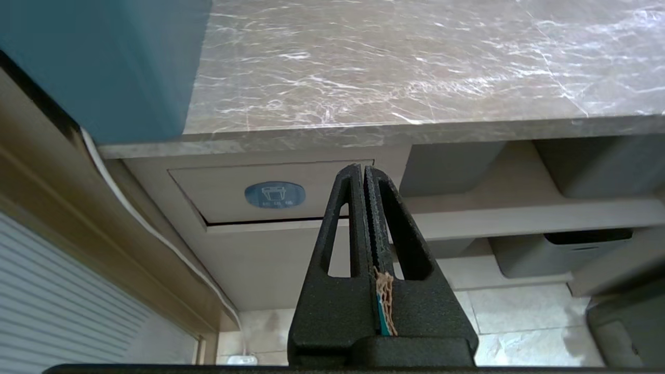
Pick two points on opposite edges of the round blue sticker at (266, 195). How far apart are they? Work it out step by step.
Actual size ≈ 10.1 cm
Endpoints: (244, 195), (305, 195)
Size in pixels = 305 - 244 = 61 px
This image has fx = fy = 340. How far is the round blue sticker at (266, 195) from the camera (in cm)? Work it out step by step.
Depth = focal length * actual size / size in pixels = 340 * 10.1 / 61 = 56.3 cm
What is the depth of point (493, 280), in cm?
117.0
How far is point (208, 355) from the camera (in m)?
1.010
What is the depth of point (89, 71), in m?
0.295
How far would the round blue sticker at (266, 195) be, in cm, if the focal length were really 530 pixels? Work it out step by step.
Depth = focal length * actual size / size in pixels = 530 * 10.1 / 61 = 87.8 cm
